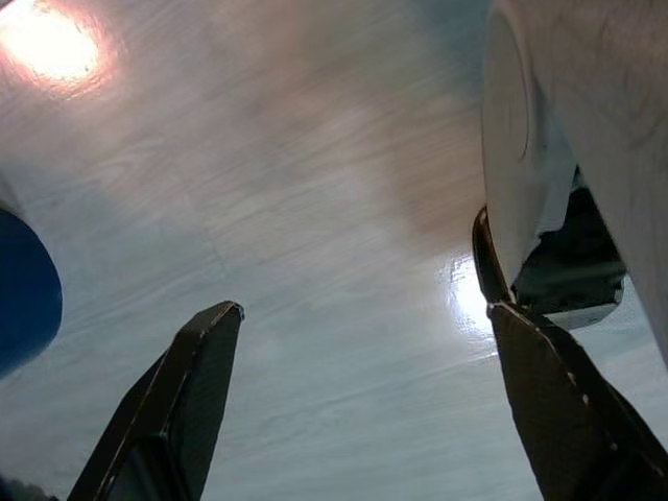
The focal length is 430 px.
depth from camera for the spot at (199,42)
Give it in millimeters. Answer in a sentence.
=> Its depth is about 488 millimeters.
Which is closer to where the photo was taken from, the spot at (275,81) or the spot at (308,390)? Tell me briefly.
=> the spot at (275,81)
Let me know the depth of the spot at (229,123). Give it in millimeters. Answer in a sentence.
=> The camera is 510 millimeters from the spot at (229,123).
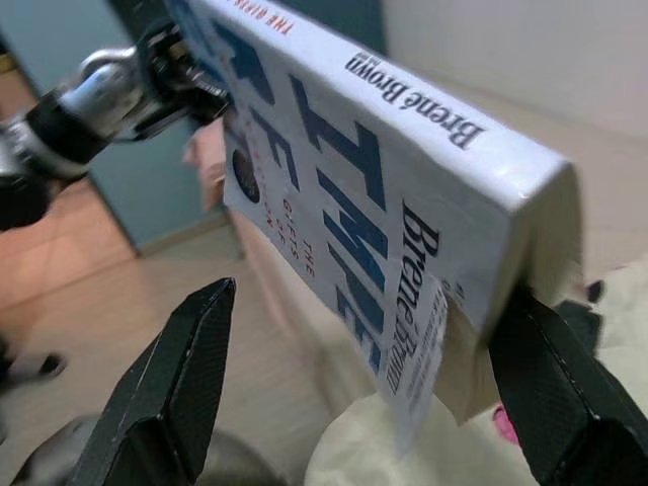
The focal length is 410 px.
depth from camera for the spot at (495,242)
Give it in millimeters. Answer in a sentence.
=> Its depth is about 76 millimeters.
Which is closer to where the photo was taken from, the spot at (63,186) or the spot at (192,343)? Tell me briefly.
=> the spot at (192,343)
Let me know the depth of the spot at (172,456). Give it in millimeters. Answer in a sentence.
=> The camera is 70 millimeters from the spot at (172,456).
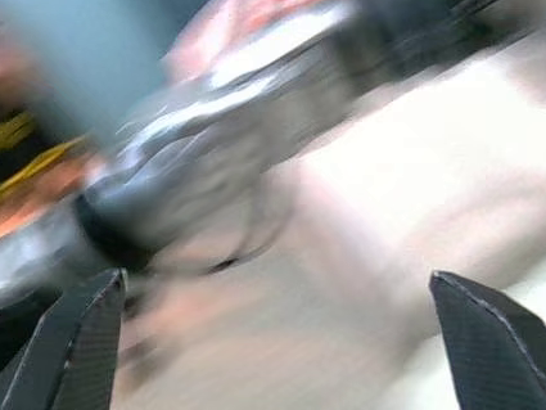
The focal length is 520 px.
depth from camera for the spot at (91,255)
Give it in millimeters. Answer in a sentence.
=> Its depth is about 251 millimeters.
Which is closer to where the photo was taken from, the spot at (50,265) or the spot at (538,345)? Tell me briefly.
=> the spot at (538,345)
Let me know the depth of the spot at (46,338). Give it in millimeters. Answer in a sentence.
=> The camera is 78 millimeters from the spot at (46,338).
